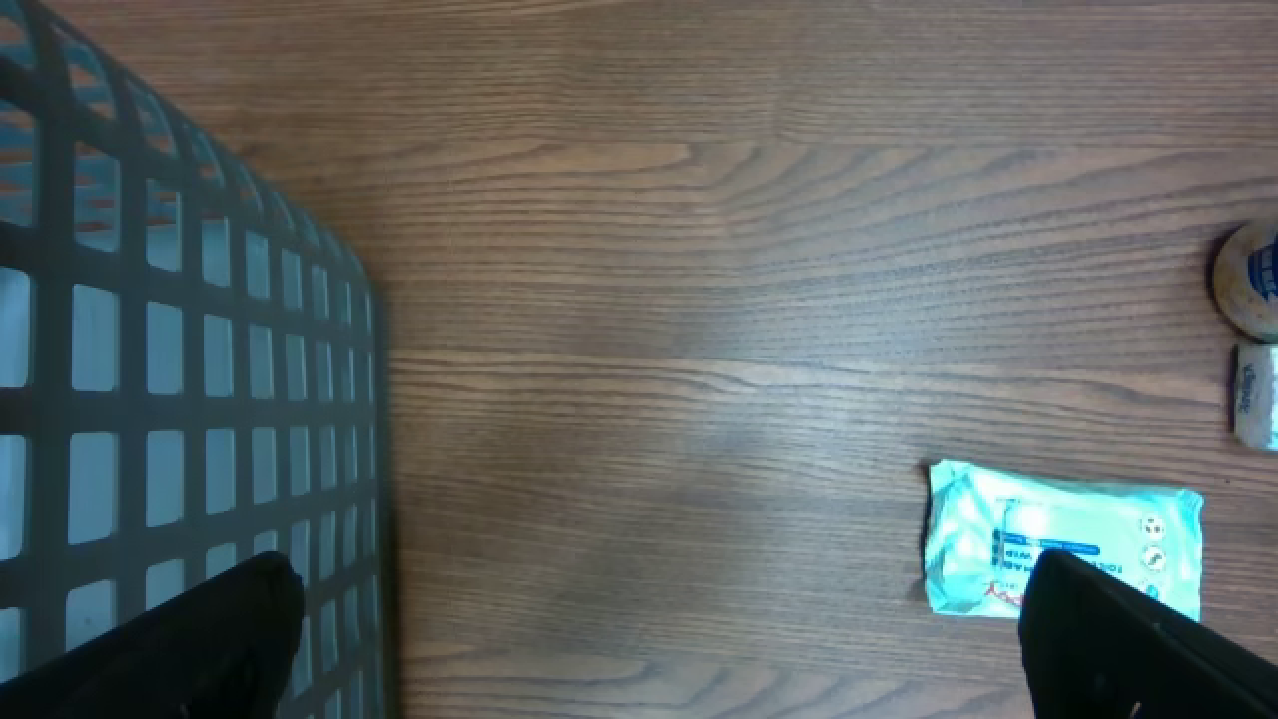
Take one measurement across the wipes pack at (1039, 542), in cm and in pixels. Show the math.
Real size ≈ 12.7 cm
Endpoints: (927, 537), (1201, 550)
Size in pixels = √((1201 - 927)² + (550 - 537)²) = 274 px
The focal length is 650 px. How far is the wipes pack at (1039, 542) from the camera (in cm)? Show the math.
Distance = focal length · real size / size in pixels = 650 · 12.7 / 274 = 30.1 cm
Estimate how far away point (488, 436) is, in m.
0.362
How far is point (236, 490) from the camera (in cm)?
20.8
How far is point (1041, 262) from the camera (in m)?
0.342
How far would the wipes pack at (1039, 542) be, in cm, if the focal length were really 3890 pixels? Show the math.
Distance = focal length · real size / size in pixels = 3890 · 12.7 / 274 = 180.3 cm
